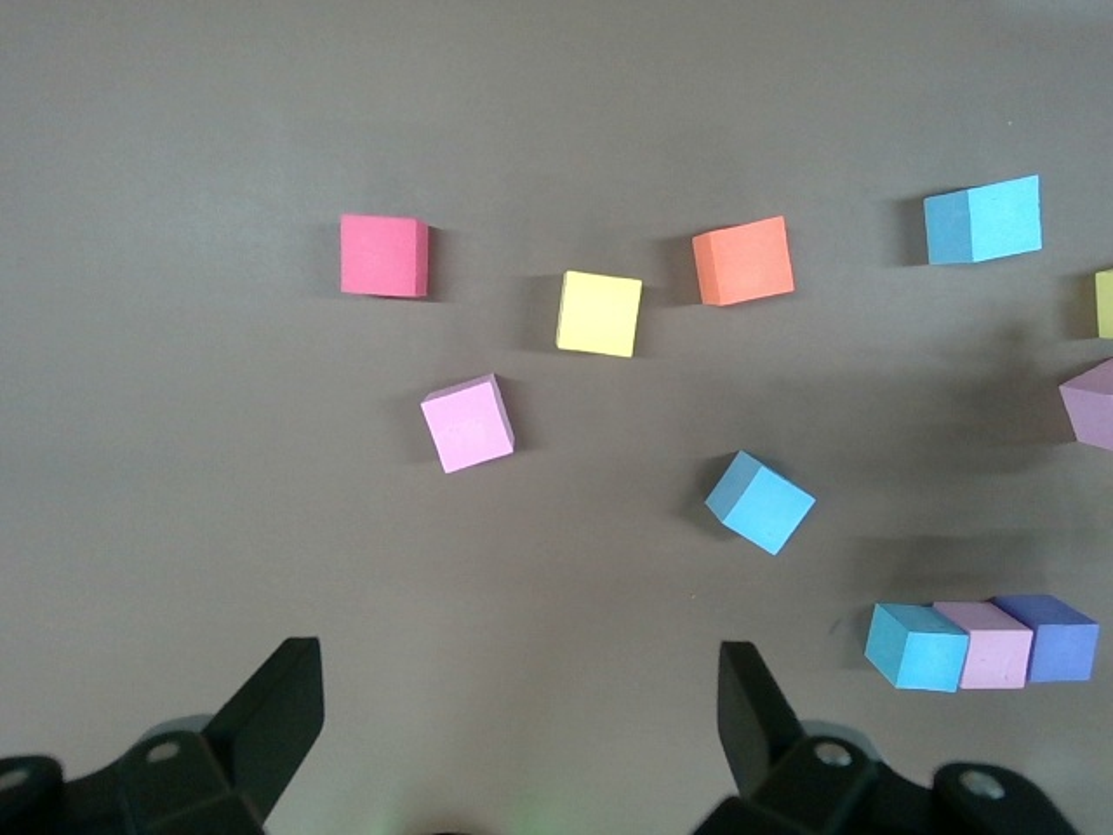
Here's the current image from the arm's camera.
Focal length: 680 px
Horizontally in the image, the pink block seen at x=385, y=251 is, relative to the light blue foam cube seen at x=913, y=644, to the left.
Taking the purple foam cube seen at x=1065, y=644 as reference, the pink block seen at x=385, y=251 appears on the left side in the photo.
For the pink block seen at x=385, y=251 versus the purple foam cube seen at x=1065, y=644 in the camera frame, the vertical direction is up.
